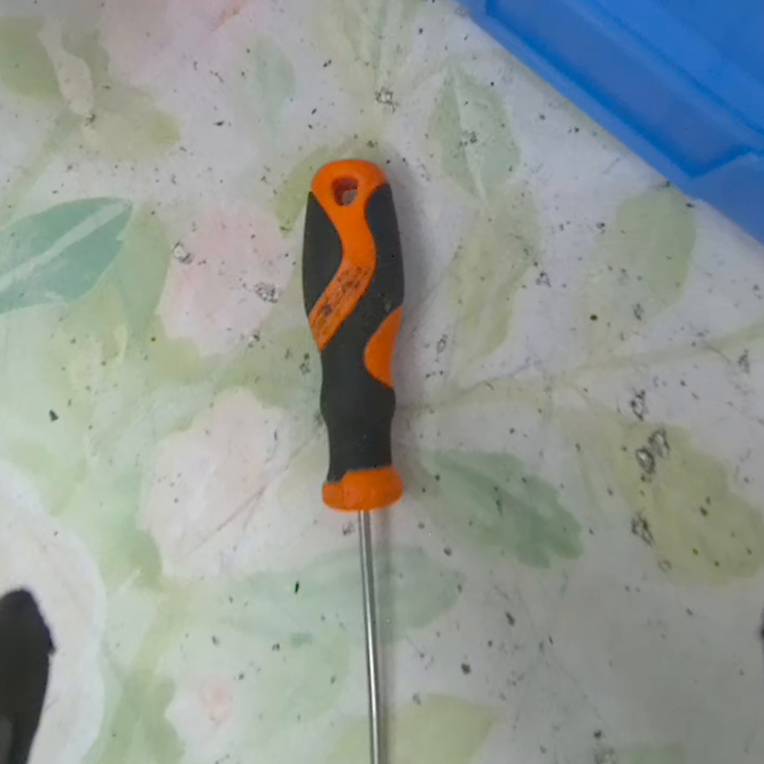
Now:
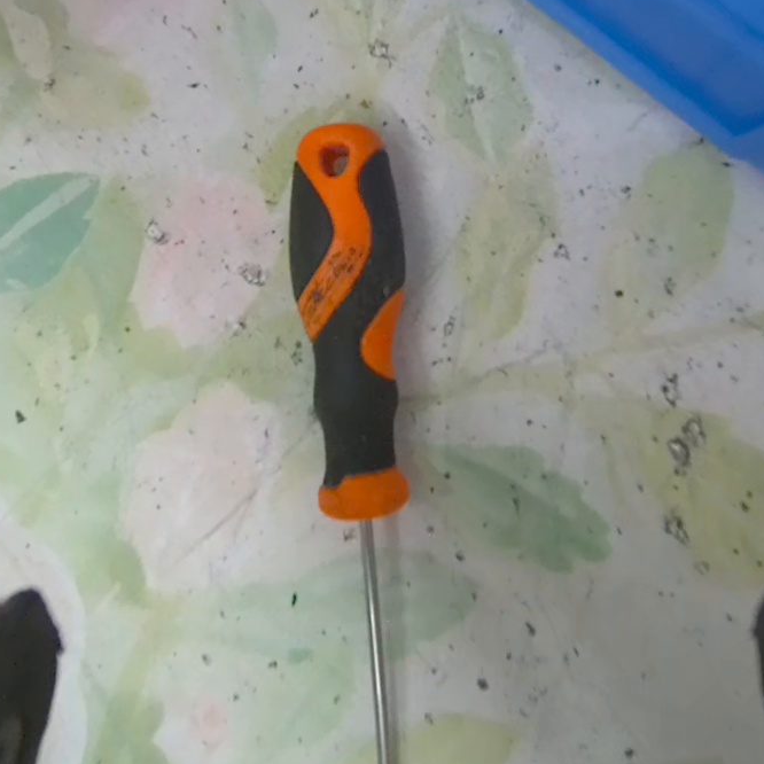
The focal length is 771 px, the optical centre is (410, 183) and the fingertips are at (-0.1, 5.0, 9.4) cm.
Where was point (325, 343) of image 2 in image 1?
[332, 353]
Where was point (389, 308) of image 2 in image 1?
[389, 323]
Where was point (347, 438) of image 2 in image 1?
[349, 438]
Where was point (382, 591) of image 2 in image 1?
[377, 581]
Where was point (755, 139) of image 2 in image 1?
[708, 181]
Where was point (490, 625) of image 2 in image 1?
[473, 614]
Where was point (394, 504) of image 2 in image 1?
[389, 498]
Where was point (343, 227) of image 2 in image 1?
[351, 250]
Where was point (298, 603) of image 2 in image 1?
[301, 591]
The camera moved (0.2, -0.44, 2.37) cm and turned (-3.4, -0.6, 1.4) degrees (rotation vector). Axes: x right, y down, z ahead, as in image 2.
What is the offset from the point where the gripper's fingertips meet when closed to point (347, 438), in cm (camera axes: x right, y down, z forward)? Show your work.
Match in image 1: (349, 438)
Lens distortion: small
Without the rotation = (349, 438) rotated by (3.4, 0.6, -1.4) degrees = (364, 389)
Shift in y = 389 - 438 = -49 px
Pixels from centre = 389 - 183 = 206 px
Depth = (focal length × move down - pixels from centre × move ahead) / shift = (771 × (-0.44) - 206 × 2.37) / (-49) = (-339.24 - 488.22) / (-49) = -827.46 / (-49) = 16.9 cm
Right of the camera ≈ -1.4 cm
Down from the camera ≈ 5.2 cm
From the fingertips = (right, down, depth) - fingertips = (-1.4, 5.2, 16.9) - (-0.1, 5.0, 9.4) = (-1.3, 0.2, 7.5) cm
Between the fingers? no
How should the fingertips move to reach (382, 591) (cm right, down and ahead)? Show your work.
Match in image 1: (377, 581)
Lens distortion: small
Without the rotation = (377, 581) rotated by (3.4, 0.6, -1.4) degrees = (395, 525)
Shift in y = 525 - 591 = -66 px
Pixels from centre = 525 - 183 = 342 px
Depth = (focal length × move down - pixels from centre × move ahead) / shift = (771 × (-0.44) - 342 × 2.37) / (-66) = (-339.24 - 810.54) / (-66) = -1149.78 / (-66) = 17.4 cm
Right of the camera ≈ -0.6 cm
Down from the camera ≈ 8.6 cm
From the fingertips = (right, down, depth) - fingertips = (-0.6, 8.6, 17.4) - (-0.1, 5.0, 9.4) = (-0.5, 3.6, 8.0) cm
Between the fingers? no
